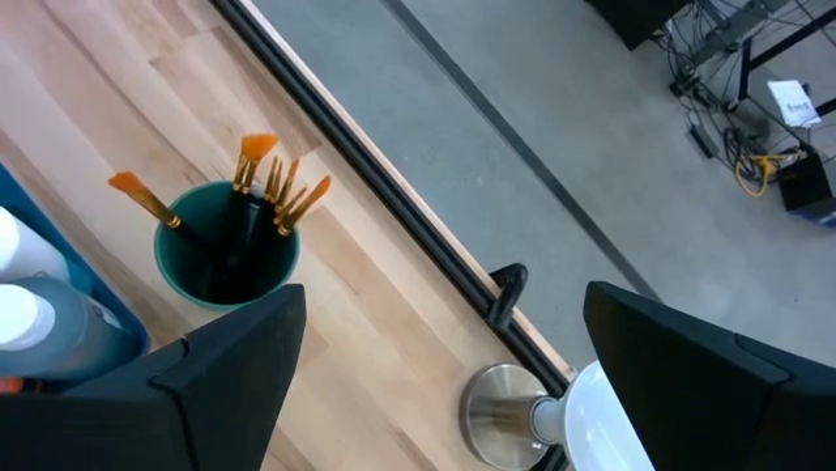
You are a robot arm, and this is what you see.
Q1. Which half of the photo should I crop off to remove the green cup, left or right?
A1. left

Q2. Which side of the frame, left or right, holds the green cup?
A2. left

